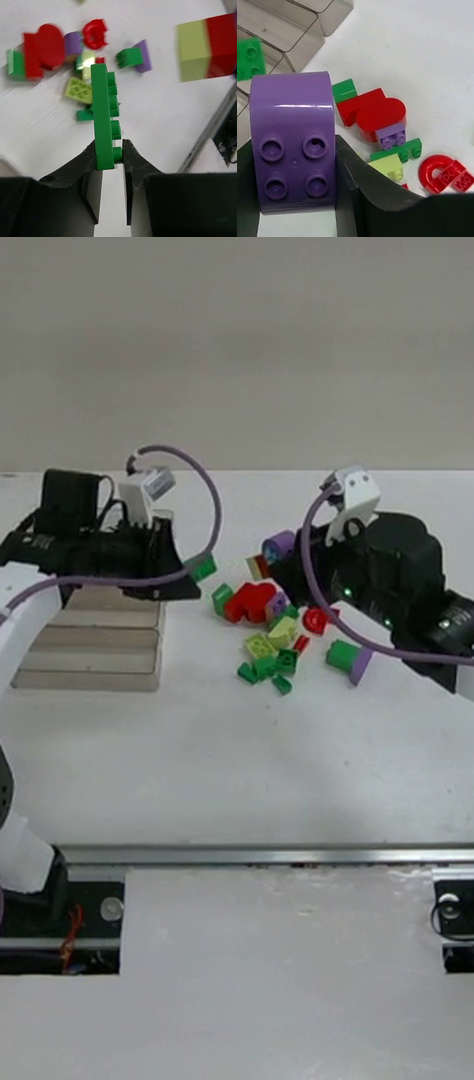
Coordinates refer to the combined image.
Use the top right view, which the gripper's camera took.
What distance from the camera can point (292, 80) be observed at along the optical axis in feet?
0.390

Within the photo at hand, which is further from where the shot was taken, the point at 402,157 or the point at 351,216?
the point at 402,157

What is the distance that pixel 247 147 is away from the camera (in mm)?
119

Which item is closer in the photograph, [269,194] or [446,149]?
[269,194]

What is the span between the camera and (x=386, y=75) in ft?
1.458

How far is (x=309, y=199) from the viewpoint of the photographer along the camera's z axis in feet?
0.394

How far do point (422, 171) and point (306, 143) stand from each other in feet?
0.962

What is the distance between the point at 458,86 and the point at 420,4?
0.500 feet

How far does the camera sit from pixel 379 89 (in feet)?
1.310

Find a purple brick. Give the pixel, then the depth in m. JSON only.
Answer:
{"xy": [294, 139], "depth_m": 0.112}

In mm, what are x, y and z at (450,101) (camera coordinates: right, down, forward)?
(126, -23, 421)

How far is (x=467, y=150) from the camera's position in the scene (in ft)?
1.298

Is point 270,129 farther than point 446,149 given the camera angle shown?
No

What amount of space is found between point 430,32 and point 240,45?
335 mm

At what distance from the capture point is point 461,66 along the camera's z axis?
0.437m

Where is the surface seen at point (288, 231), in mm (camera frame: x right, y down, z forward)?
(-86, 144, 379)

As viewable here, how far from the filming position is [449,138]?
403 millimetres

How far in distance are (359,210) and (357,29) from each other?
446 mm
